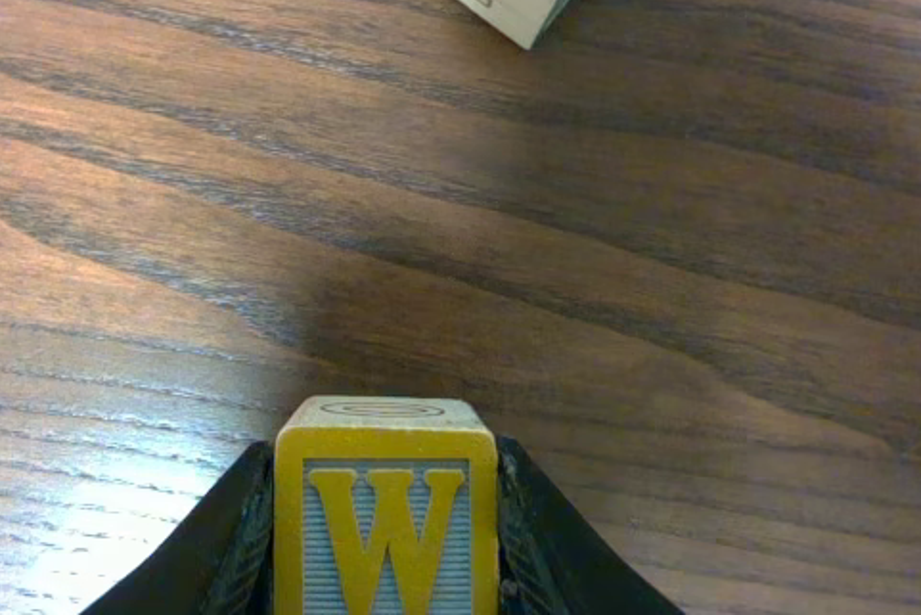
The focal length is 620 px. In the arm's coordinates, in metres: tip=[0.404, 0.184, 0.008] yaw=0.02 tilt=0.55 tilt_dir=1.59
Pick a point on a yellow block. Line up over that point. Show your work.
Yellow block: pixel (385, 531)
Going straight down, the gripper lands at: (372, 495)
Error right in the picture ≈ 0.002 m
Error up in the picture ≈ -0.001 m
Picture right, in the arm's axes = (cos(yaw), sin(yaw)) = (cos(0.02), sin(0.02)) = (1.000, 0.020)
Picture up, in the arm's axes = (-sin(yaw), cos(yaw)) = (-0.020, 1.000)
Move = error right · picture right + error up · picture up = 0.002 · (1.000, 0.020) + (-0.001) · (-0.020, 1.000) = (0.002, -0.001) m
New position = tip + move = (0.404, 0.184) + (0.002, -0.001) = (0.406, 0.183) m
Distance to move = √(0.002² + (-0.001)²) = 0.002 m
Lined up to begin with (within 0.02 m)? 0.002 < 0.02, so yes
